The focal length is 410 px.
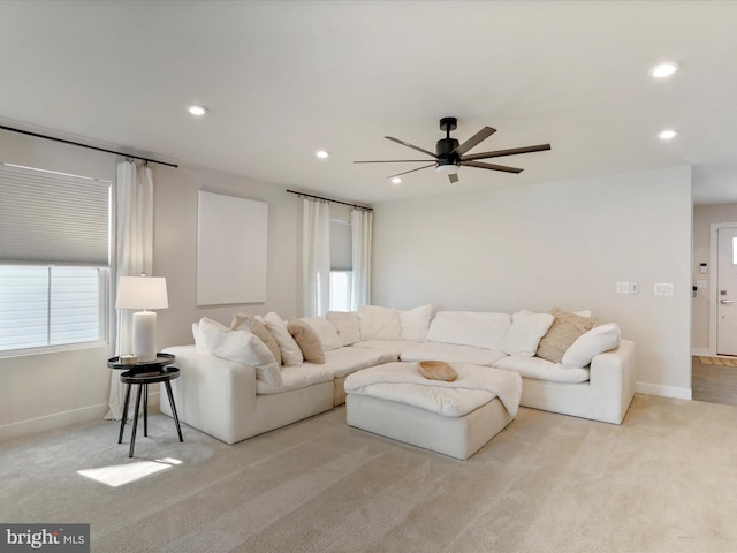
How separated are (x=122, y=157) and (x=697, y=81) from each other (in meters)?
4.56

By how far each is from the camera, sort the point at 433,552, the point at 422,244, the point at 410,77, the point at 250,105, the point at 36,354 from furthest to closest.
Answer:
the point at 422,244, the point at 36,354, the point at 250,105, the point at 410,77, the point at 433,552

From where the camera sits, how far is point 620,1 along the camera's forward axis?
176 cm

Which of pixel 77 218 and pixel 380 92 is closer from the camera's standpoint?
pixel 380 92

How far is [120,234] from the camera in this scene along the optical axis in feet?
12.6

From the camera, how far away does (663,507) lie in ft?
7.54

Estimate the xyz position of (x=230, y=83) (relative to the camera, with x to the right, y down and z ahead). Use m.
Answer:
(-0.86, -1.21, 2.55)

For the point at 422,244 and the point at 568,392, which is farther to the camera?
the point at 422,244

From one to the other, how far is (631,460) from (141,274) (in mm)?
4406

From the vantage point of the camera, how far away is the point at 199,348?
377 cm

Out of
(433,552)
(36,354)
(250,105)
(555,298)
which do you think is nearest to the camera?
(433,552)

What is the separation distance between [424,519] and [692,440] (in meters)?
2.52

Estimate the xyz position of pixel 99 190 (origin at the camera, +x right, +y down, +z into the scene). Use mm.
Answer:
(-2489, -794, 3781)

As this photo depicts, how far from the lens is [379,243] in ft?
22.3

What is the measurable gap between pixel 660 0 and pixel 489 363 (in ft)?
10.8

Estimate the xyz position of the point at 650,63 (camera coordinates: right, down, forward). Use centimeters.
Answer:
(156, -118, 226)

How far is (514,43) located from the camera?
2.08 m

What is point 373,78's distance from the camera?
8.11 ft

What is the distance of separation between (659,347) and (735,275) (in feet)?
11.3

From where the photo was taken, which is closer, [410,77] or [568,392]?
[410,77]

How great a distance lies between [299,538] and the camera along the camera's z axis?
2.01 m

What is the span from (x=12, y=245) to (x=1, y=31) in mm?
1918

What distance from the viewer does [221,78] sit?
8.19ft
